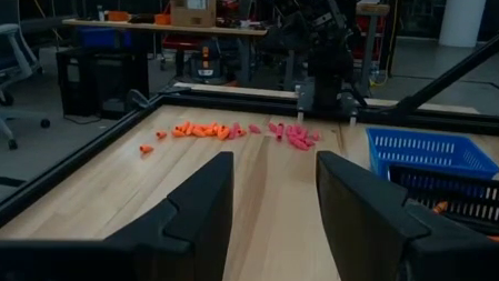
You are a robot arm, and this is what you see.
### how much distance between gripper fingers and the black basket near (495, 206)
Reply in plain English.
Distance from the claw tips to the black basket near (495, 206) is estimated at 442 millimetres.

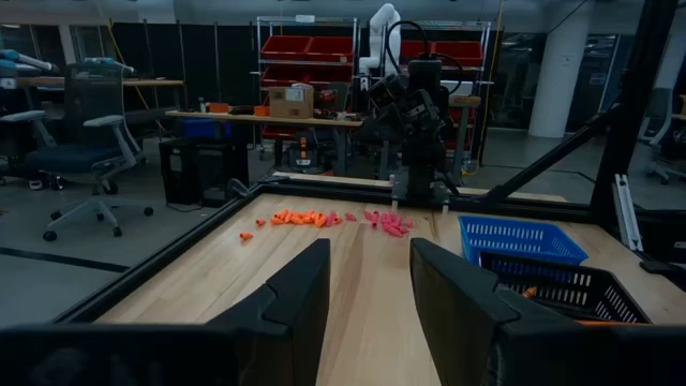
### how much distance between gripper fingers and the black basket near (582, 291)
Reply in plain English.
Distance from the claw tips to the black basket near (582, 291) is estimated at 442 millimetres.

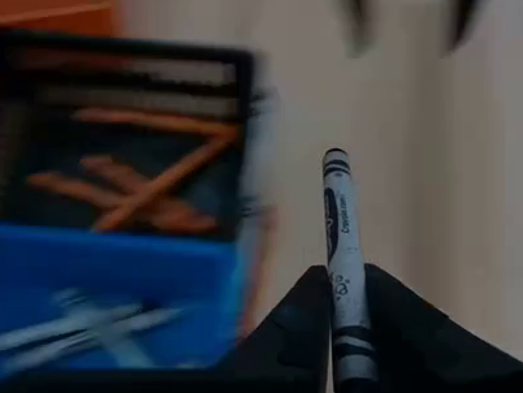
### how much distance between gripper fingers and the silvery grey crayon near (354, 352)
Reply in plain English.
Distance from the claw tips to the silvery grey crayon near (354, 352) is estimated at 29 millimetres.

